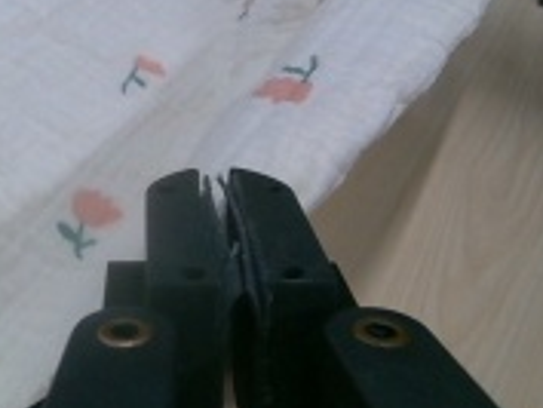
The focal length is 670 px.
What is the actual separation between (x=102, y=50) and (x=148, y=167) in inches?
2.68

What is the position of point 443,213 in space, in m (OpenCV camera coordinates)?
(0.067, 0.003, 0.284)

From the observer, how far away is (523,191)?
318 mm

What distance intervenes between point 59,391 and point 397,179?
239 millimetres

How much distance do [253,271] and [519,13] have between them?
441 mm

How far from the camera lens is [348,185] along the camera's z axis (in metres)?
0.27

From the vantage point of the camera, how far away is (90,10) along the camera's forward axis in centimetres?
28.6

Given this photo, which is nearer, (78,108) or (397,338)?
(397,338)

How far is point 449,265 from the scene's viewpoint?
0.864ft

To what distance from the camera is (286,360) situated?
79 mm

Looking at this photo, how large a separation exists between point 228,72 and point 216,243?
0.706 feet

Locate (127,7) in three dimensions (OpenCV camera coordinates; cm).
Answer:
(-6.6, -9.1, 29.8)

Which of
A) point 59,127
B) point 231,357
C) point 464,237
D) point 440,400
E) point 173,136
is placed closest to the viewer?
point 440,400

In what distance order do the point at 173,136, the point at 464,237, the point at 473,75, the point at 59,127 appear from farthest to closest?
the point at 473,75 → the point at 464,237 → the point at 173,136 → the point at 59,127

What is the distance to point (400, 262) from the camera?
0.25 metres

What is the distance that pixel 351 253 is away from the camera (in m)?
0.25

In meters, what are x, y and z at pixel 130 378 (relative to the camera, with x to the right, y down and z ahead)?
(-0.014, 0.017, 0.063)

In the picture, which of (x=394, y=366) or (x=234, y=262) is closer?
(x=394, y=366)

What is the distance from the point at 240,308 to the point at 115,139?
6.32 inches

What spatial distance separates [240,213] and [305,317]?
23mm

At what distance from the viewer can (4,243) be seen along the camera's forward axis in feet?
0.61

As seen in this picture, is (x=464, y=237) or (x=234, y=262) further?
(x=464, y=237)

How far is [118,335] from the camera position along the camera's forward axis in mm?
72
